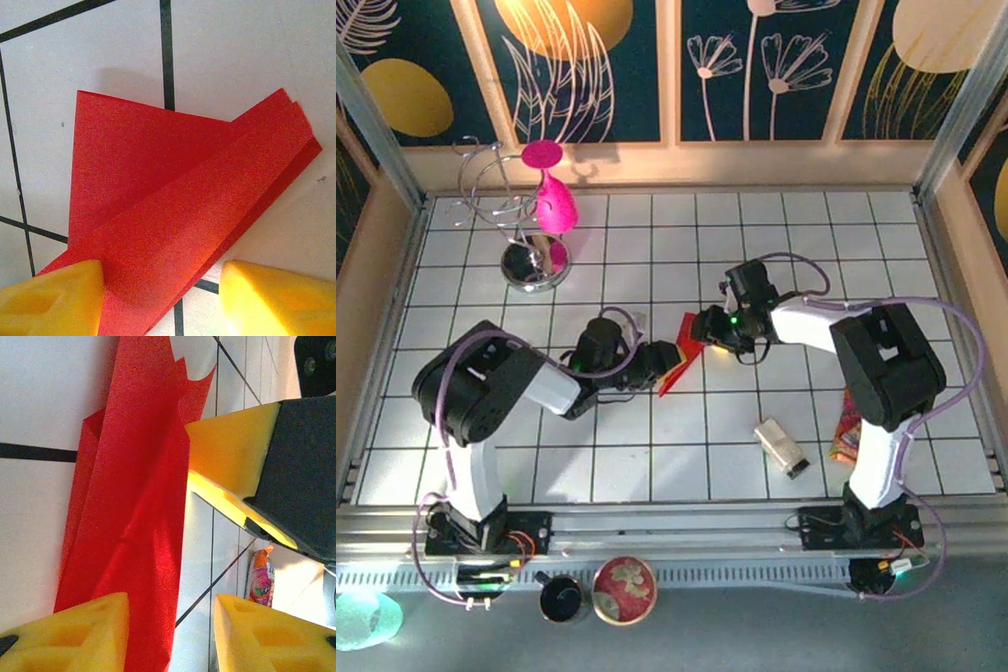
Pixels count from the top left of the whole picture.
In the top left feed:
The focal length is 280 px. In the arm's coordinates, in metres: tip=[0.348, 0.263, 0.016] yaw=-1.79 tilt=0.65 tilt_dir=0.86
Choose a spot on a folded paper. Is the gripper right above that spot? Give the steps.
Folded paper: at (179, 203)
Where the gripper would land: (164, 273)
Offset right in the image ≈ 0.008 m
Offset up in the image ≈ 0.026 m
Image right, in the arm's axes = (cos(yaw), sin(yaw)) = (cos(-1.79), sin(-1.79)) = (-0.217, -0.976)
Image up, in the arm's axes = (-sin(yaw), cos(yaw)) = (0.976, -0.217)
Move = offset right × image right + offset up × image up = 0.008 × (-0.217, -0.976) + 0.026 × (0.976, -0.217) = (0.024, -0.013) m
Goal = tip + move = (0.348, 0.263) + (0.024, -0.013) = (0.372, 0.250) m
Distance to move = √(0.024² + (-0.013)²) = 0.027 m
Lined up (within 0.02 m)? 0.027 ≥ 0.02, so no
